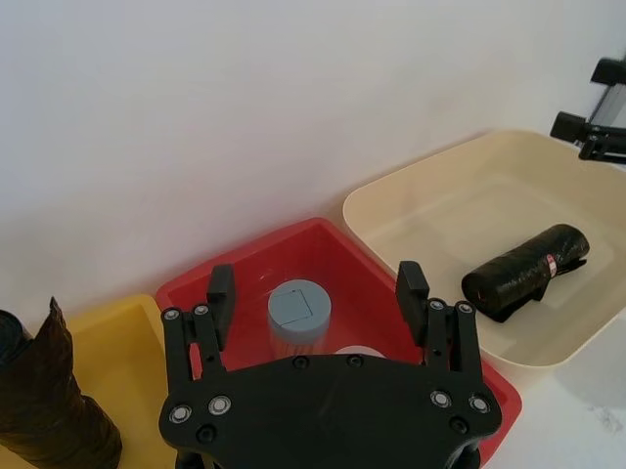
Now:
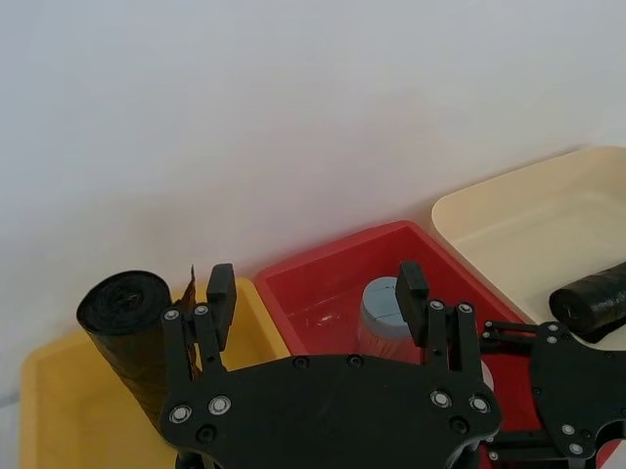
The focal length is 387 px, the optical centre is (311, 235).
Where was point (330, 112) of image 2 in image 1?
[218, 112]
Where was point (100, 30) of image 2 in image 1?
out of view
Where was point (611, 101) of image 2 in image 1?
[508, 88]
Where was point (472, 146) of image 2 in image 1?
[380, 137]
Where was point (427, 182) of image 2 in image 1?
[338, 176]
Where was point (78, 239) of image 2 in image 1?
out of view
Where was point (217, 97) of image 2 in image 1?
[78, 100]
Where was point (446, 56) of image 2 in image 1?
[339, 48]
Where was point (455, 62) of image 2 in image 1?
[350, 54]
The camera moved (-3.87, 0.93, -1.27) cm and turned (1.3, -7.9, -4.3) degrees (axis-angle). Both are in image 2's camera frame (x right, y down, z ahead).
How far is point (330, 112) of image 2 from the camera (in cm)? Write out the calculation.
Same point in image 1: (218, 112)
Lens distortion: small
Without the rotation = (218, 112) rotated by (-1.3, 7.9, 4.3) degrees = (282, 120)
Shift in x = 282 - 330 = -48 px
Pixels from centre = 282 - 311 = -29 px
Depth = (focal length * move right - pixels from centre * move ahead) / shift = (387 * (-3.87) - (-29) * (-1.27)) / (-48) = (-1497.69 - 36.83) / (-48) = -1534.52 / (-48) = 32.0 cm
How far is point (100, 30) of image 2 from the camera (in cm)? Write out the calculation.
Same point in image 1: out of view, so can't triangulate
Estimated depth ~ 21.4 cm
